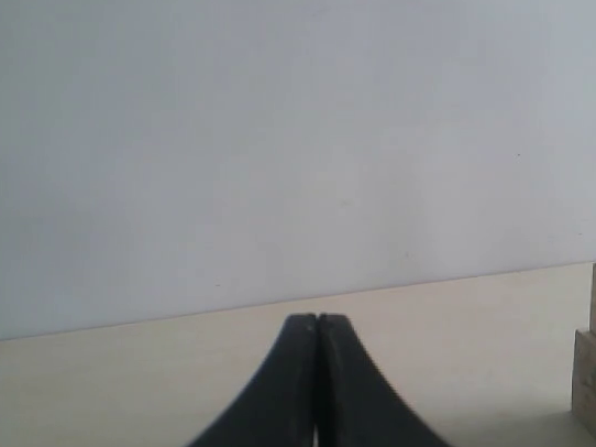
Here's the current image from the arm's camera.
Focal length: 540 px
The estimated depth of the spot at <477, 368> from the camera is 21.5 inches.
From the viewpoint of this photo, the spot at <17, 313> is 27.8 inches away.
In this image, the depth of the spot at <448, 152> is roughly 27.4 inches.
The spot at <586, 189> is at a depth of 28.8 inches.
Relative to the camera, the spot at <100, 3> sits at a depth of 23.8 inches.
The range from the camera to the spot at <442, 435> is 18.1 inches.
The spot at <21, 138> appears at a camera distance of 25.2 inches.
